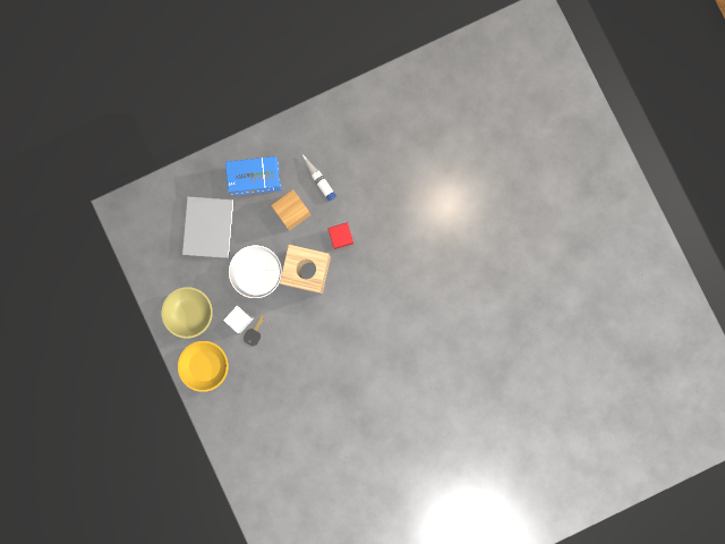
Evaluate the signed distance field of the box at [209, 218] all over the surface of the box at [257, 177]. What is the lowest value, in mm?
8

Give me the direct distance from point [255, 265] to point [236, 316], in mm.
90

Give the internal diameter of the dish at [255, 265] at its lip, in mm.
81

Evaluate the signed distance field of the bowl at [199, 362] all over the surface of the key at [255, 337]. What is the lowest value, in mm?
36

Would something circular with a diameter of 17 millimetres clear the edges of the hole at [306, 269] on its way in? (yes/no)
yes

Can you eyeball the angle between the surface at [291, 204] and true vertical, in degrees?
90

